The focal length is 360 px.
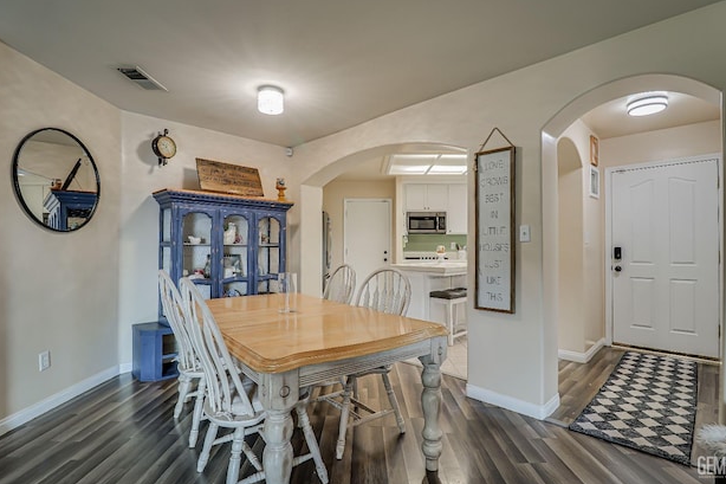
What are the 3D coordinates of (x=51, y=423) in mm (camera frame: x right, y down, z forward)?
(-2038, 1184, 2390)

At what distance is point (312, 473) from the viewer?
182 cm

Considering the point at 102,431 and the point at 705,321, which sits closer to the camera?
the point at 102,431

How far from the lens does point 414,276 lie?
444cm

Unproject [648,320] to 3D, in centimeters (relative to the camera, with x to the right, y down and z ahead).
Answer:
(313, 85, 394)

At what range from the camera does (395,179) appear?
21.3 feet

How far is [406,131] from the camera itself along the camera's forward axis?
328 cm

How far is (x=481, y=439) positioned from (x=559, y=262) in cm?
229

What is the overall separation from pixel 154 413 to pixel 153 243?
1715mm

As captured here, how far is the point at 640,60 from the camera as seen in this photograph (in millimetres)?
2052

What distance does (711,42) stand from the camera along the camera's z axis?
1.84 meters

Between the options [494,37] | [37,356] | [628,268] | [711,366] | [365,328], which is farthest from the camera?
[628,268]

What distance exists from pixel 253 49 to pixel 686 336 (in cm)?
482

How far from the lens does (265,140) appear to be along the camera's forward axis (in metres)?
4.31

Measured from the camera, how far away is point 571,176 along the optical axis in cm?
366

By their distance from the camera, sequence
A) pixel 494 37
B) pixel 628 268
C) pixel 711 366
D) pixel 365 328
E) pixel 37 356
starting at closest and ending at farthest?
pixel 365 328 → pixel 494 37 → pixel 37 356 → pixel 711 366 → pixel 628 268

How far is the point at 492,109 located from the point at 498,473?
235cm

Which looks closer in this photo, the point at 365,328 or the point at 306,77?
the point at 365,328

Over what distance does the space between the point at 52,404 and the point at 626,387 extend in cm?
437

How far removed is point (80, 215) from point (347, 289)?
224 cm

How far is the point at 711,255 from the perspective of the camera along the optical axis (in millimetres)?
3588

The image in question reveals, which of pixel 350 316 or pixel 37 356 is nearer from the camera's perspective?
pixel 350 316

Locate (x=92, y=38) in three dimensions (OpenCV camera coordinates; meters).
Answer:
(-1.63, -1.23, 2.17)
